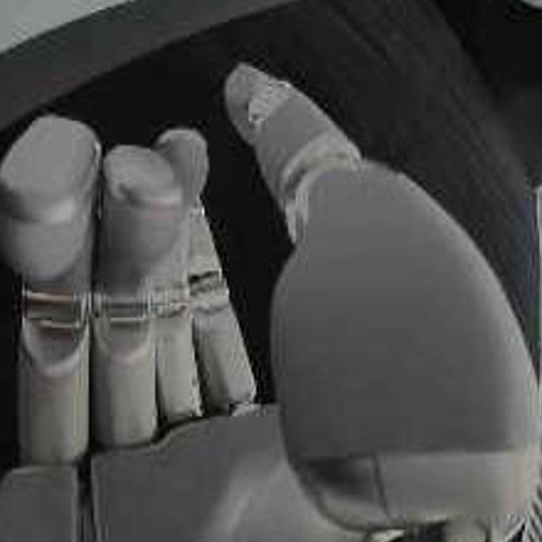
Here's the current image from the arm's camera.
farther from camera (the spot at pixel (121, 8) vs the spot at pixel (1, 80)) ... spot at pixel (121, 8)
nearest to cam (the spot at pixel (43, 8)|the spot at pixel (193, 3)) ... spot at pixel (43, 8)
the spot at pixel (18, 82) depth value (inches) ... 8.2
